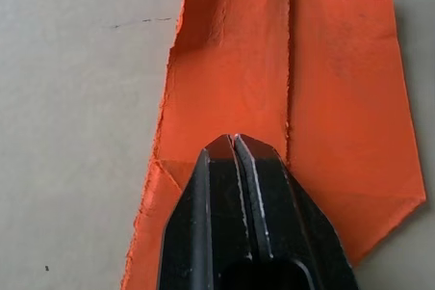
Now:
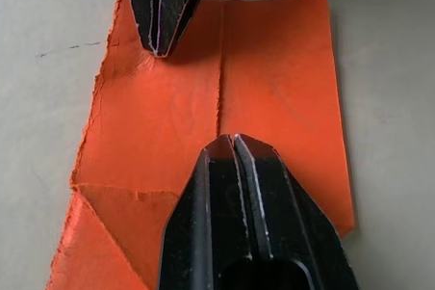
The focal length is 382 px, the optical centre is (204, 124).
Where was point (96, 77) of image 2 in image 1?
[170, 50]
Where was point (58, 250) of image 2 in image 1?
[140, 211]
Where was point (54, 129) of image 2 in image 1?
[130, 96]
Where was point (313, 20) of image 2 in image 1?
[379, 9]
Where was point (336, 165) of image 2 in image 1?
[405, 145]
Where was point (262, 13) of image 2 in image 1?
out of view
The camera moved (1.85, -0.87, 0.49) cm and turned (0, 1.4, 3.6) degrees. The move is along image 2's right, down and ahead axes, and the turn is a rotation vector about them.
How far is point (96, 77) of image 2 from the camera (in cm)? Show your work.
In image 1: (170, 50)
Lens distortion: small
Without the rotation = (170, 50) rotated by (0, -1.4, -3.6) degrees = (156, 52)
Parallax in x = 156 - 96 = 60 px
Pixels from centre = 156 - 204 = -48 px
Depth = (focal length * move right - pixels from centre * move ahead) / parallax = (382 * 1.85 - (-48) * 0.49) / 60 = (706.7 - (-23.52)) / 60 = 730.22 / 60 = 12.2 cm
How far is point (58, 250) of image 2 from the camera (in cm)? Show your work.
In image 1: (140, 211)
Lens distortion: small
Without the rotation = (140, 211) rotated by (0, -1.4, -3.6) degrees = (136, 216)
Parallax in x = 136 - 58 = 78 px
Pixels from centre = 136 - 204 = -68 px
Depth = (focal length * move right - pixels from centre * move ahead) / parallax = (382 * 1.85 - (-68) * 0.49) / 78 = (706.7 - (-33.32)) / 78 = 740.02 / 78 = 9.5 cm
